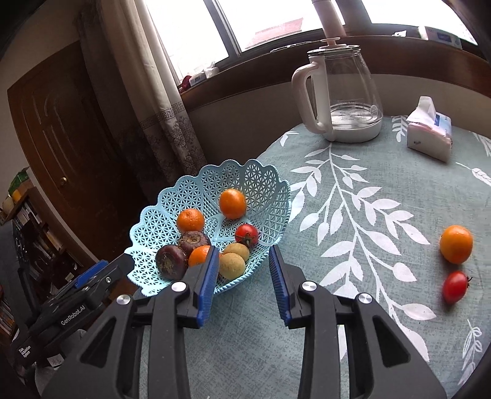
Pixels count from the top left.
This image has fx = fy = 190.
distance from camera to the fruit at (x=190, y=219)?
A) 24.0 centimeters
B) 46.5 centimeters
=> A)
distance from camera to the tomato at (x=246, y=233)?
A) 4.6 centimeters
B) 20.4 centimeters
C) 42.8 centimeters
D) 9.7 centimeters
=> B)
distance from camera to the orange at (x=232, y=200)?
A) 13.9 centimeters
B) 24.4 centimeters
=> B)
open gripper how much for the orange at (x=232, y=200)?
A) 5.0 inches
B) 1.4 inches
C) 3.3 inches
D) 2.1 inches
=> B)
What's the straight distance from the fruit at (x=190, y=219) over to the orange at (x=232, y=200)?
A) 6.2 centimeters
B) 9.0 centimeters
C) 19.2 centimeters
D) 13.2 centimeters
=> A)
